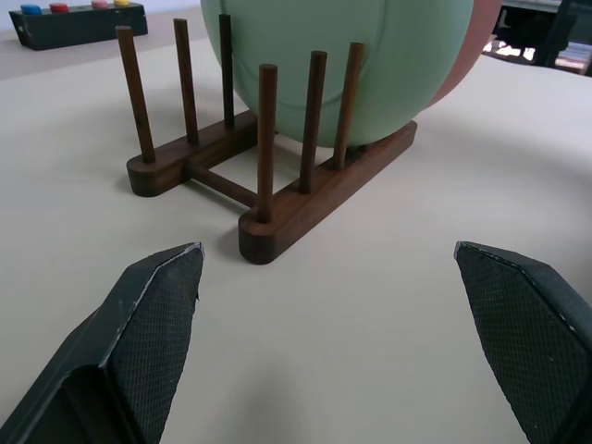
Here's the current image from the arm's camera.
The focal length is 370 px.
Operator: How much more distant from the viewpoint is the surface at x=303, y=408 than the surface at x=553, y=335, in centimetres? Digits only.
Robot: 5.9
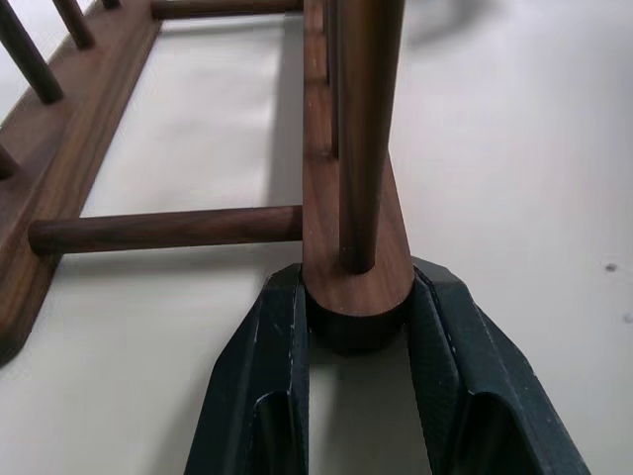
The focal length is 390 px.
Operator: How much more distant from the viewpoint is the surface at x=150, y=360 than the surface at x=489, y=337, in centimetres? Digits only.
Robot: 3.6
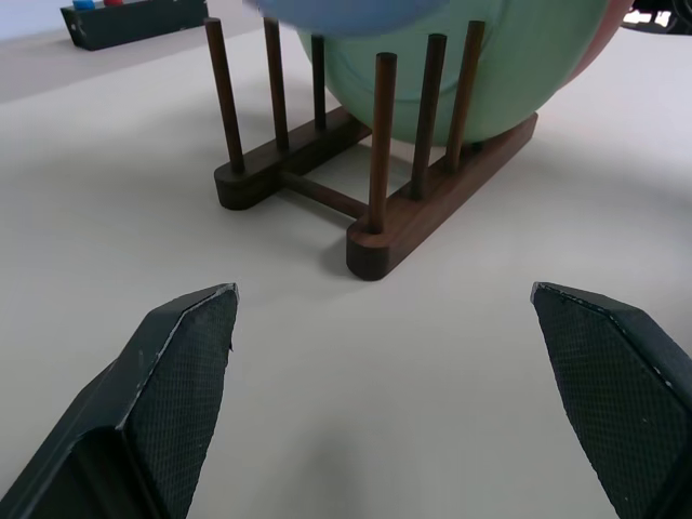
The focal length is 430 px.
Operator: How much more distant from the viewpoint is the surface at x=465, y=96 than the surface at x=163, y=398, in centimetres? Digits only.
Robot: 12.9
